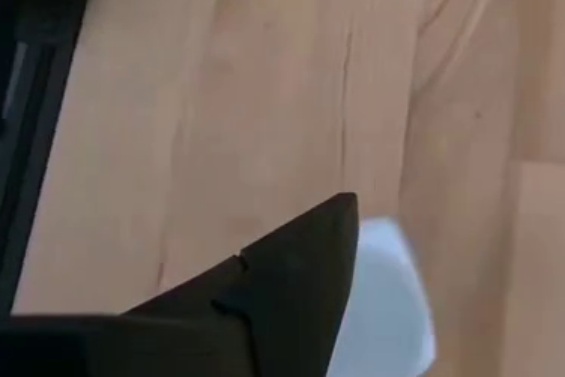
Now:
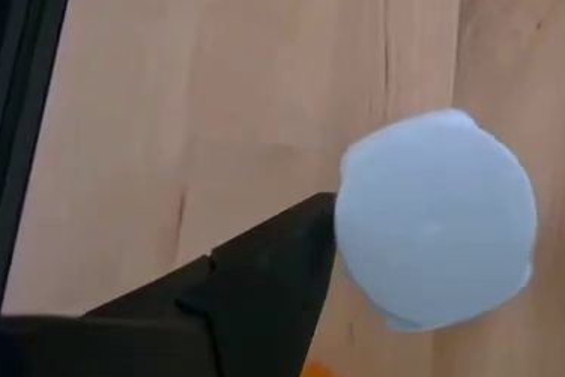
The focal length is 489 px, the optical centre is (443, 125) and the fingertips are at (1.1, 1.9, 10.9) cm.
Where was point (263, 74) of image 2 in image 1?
[236, 153]
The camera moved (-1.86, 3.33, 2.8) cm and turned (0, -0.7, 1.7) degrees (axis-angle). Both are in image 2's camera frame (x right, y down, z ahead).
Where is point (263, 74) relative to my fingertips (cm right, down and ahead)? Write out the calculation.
Same point in image 1: (236, 153)
Lens distortion: small
With the camera's turn undone = (236, 153) rotated by (0, 0.7, -1.7) degrees = (244, 159)
Shift in y = 159 - 74 = 85 px
Pixels from centre = 159 - 125 = 34 px
Depth = (focal length * move down - pixels from centre * move ahead) / shift = (489 * 3.33 - 34 * 2.8) / 85 = (1628.37 - 95.2) / 85 = 1533.17 / 85 = 18.0 cm
Right of the camera = (x - centre x) * depth / focal length = (263 - 443) * 18.0 / 489 = -6.6 cm
Down from the camera = (y - centre y) * depth / focal length = (74 - 125) * 18.0 / 489 = -1.9 cm
From the fingertips = (right, down, depth) - fingertips = (-6.6, -1.9, 18.0) - (1.1, 1.9, 10.9) = (-7.7, -3.8, 7.1) cm
Between the fingers? no
